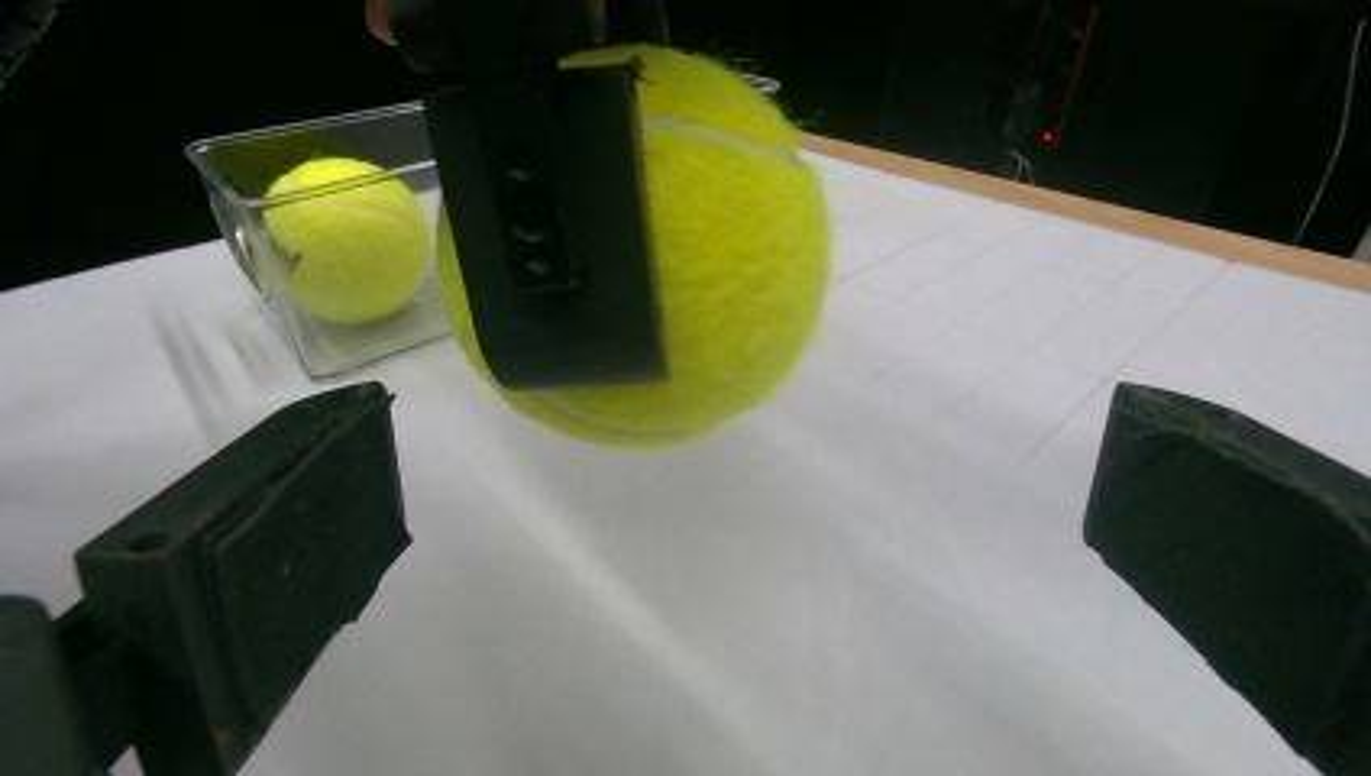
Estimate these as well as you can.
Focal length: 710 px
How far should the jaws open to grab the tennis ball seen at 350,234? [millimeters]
approximately 49 mm
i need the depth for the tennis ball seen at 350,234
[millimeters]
approximately 246 mm
